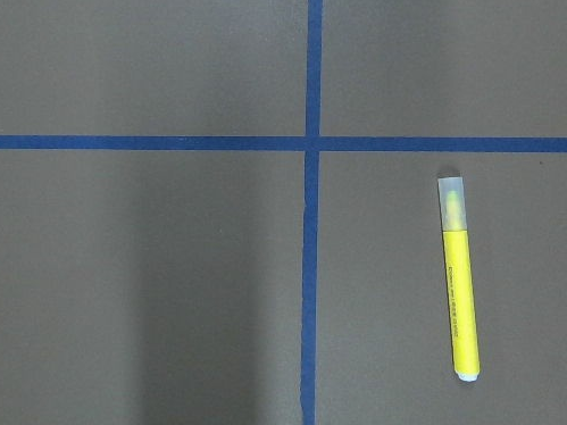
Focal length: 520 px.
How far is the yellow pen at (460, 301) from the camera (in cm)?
34.1
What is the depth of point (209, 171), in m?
0.376
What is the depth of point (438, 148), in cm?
36.0
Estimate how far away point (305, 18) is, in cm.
37.2
